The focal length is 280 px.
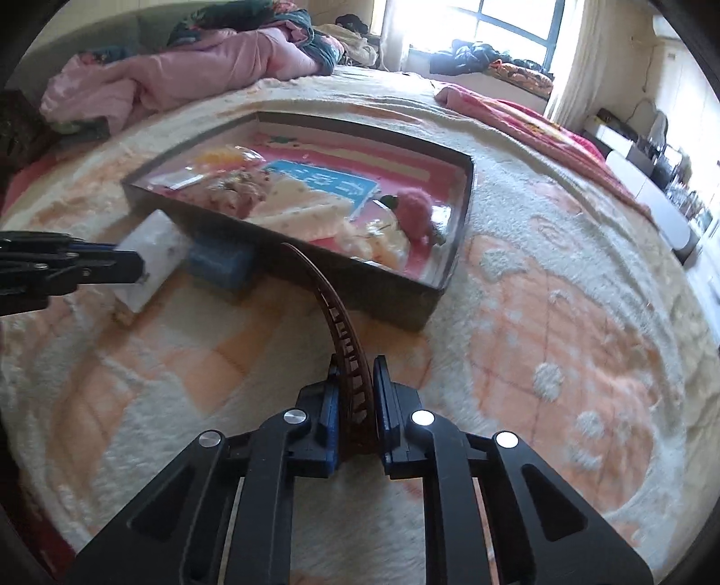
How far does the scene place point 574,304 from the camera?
182mm

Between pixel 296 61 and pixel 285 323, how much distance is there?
1.060 meters

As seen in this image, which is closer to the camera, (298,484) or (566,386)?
(298,484)

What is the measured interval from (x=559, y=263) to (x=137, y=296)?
34.1 centimetres

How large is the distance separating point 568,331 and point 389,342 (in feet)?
0.471

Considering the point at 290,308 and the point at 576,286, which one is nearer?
the point at 290,308

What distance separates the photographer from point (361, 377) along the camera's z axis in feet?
0.336

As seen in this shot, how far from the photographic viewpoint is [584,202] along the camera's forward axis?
324 mm

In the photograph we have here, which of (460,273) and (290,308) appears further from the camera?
(460,273)

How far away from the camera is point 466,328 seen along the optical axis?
160mm

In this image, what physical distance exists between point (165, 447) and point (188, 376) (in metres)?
0.039

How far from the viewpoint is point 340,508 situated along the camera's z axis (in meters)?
0.088

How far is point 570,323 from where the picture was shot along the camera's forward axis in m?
0.169

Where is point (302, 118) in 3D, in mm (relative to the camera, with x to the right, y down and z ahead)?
(-72, -233, 305)

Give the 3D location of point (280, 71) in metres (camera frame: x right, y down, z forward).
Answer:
(-0.265, -0.776, 0.697)

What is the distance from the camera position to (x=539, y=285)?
191 mm

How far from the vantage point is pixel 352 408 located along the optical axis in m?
0.094

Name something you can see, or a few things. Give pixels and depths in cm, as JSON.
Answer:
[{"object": "brown curved headband", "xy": [335, 310], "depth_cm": 12.1}]
